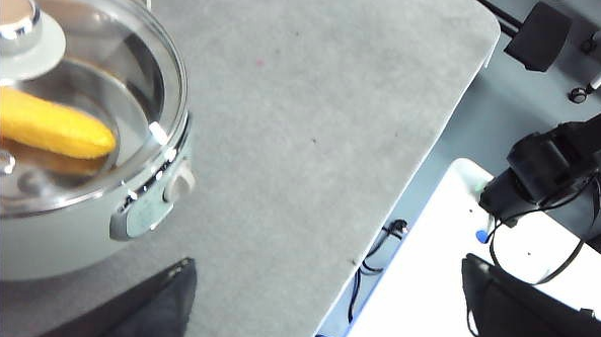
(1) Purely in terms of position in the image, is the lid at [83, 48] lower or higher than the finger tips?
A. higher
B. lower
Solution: A
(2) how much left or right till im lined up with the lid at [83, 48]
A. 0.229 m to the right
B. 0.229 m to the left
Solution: B
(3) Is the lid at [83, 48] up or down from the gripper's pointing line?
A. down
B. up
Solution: B
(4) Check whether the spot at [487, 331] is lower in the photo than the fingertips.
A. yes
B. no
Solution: A
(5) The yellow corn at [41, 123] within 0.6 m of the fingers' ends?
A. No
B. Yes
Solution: B
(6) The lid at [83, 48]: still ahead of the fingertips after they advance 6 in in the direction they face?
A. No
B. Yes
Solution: B
